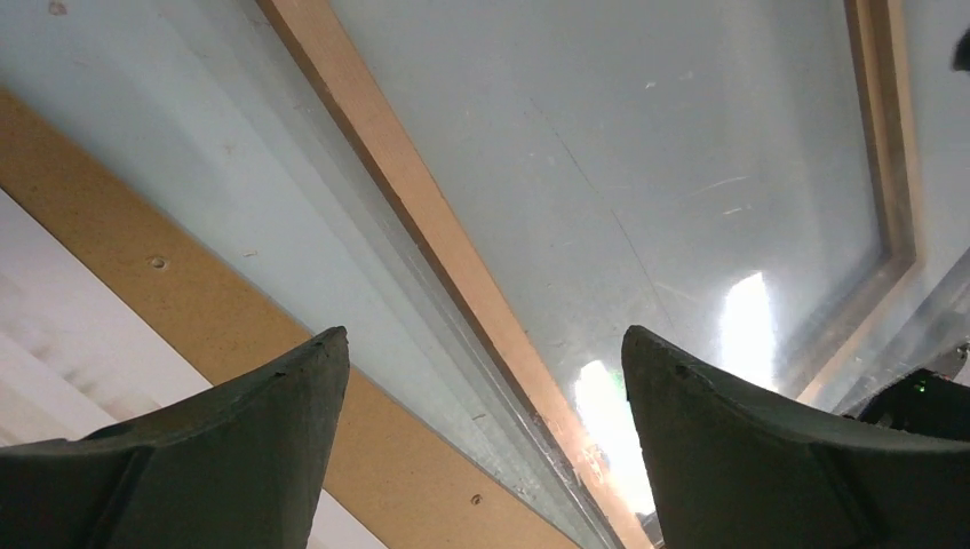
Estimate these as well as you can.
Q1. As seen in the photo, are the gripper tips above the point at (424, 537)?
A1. Yes.

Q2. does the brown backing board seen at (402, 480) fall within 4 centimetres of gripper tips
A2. No.

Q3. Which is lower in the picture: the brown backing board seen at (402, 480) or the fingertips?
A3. The brown backing board seen at (402, 480).

